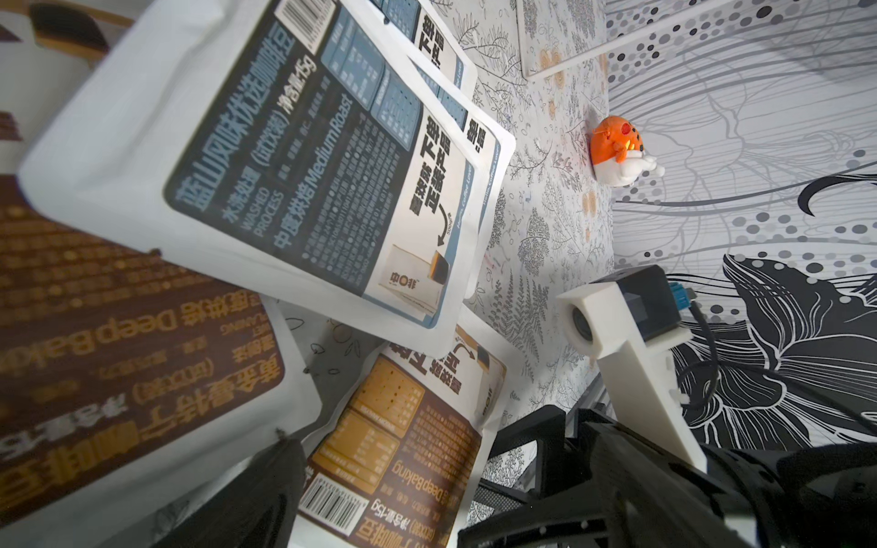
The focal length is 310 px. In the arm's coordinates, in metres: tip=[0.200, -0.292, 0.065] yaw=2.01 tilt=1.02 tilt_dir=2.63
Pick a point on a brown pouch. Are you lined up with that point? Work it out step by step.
Brown pouch: at (404, 451)
Going straight down, the gripper lands at: (375, 423)
Gap right in the image ≈ 0.011 m
Gap up in the image ≈ -0.012 m
Image right, in the arm's axes = (cos(yaw), sin(yaw)) = (cos(2.01), sin(2.01)) = (-0.425, 0.905)
Image up, in the arm's axes = (-sin(yaw), cos(yaw)) = (-0.905, -0.425)
Move = gap right · image right + gap up · image up = 0.011 · (-0.425, 0.905) + (-0.012) · (-0.905, -0.425) = (0.006, 0.015) m
Target = tip + move = (0.200, -0.292) + (0.006, 0.015) = (0.206, -0.277) m
Distance to move = √(0.006² + 0.015²) = 0.016 m
Lined up (within 0.02 m)? 0.016 < 0.02, so yes
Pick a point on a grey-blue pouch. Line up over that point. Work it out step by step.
Grey-blue pouch: at (293, 179)
Going straight down, the gripper lands at: (375, 423)
Gap right in the image ≈ -0.037 m
Gap up in the image ≈ 0.075 m
Image right, in the arm's axes = (cos(yaw), sin(yaw)) = (cos(2.01), sin(2.01)) = (-0.425, 0.905)
Image up, in the arm's axes = (-sin(yaw), cos(yaw)) = (-0.905, -0.425)
Move = gap right · image right + gap up · image up = -0.037 · (-0.425, 0.905) + 0.075 · (-0.905, -0.425) = (-0.052, -0.065) m
Target = tip + move = (0.200, -0.292) + (-0.052, -0.065) = (0.148, -0.357) m
Distance to move = √((-0.052)² + (-0.065)²) = 0.083 m
Lined up to begin with (within 0.02 m)? 0.083 ≥ 0.02, so no
